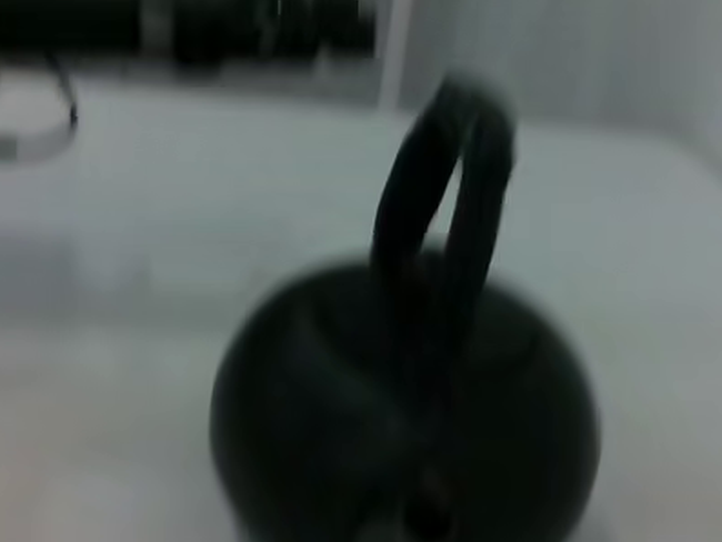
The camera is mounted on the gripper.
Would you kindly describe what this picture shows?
A blurry, dim view shows a dark, rounded object with a looped handle in front of a pale surface, with a dark, elongated object at the upper left.
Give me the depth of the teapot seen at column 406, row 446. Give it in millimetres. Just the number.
311
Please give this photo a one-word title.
Blur
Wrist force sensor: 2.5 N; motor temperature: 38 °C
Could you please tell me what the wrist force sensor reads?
2.5 N
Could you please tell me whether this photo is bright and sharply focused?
No, it isn't.
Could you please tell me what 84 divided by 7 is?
12
